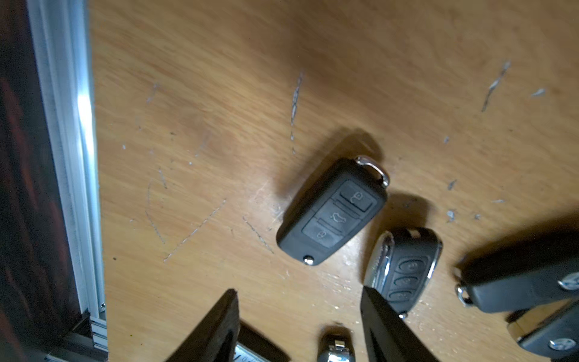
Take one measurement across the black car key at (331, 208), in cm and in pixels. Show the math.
Actual span ≈ 3.4 cm
Endpoints: (310, 187), (356, 233)
Apparent span = sqrt((356 - 310)^2 + (233 - 187)^2) = 65 px
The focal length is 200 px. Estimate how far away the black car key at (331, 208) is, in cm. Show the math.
Depth = focal length * actual span / apparent span = 200 * 3.4 / 65 = 10.5 cm
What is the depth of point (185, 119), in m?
0.11
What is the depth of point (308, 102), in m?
0.10
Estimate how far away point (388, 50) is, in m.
0.09
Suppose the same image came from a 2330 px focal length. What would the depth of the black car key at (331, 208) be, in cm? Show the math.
Depth = focal length * actual span / apparent span = 2330 * 3.4 / 65 = 121.9 cm
